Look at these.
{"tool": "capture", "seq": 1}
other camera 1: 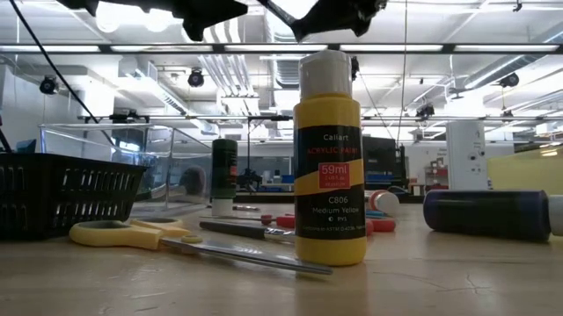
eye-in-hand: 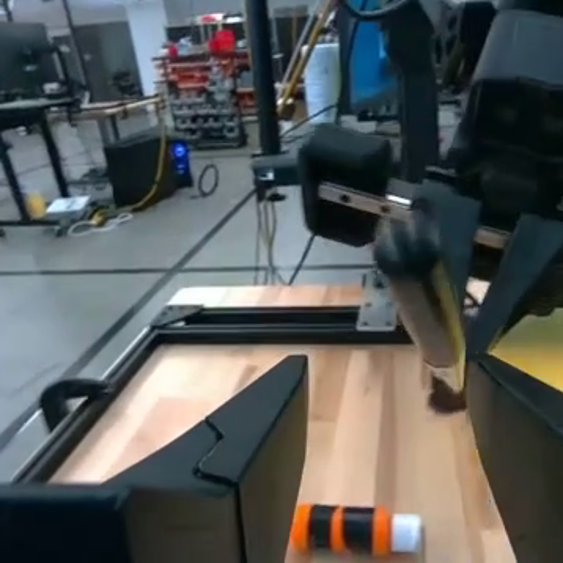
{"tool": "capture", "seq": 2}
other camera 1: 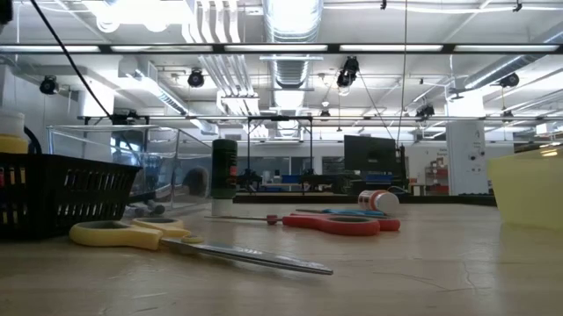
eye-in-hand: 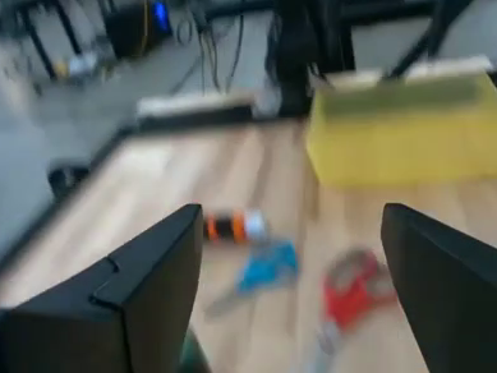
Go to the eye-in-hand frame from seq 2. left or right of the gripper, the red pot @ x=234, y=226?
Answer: Left!
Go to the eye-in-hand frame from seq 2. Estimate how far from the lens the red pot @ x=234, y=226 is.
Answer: 49.8 centimetres.
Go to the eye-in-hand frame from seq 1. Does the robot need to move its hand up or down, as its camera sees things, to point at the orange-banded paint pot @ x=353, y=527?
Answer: The gripper should go down.
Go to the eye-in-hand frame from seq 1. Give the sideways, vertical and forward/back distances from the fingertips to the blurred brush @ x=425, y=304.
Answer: That's 1.1 centimetres to the right, 0.5 centimetres up and 2.7 centimetres forward.
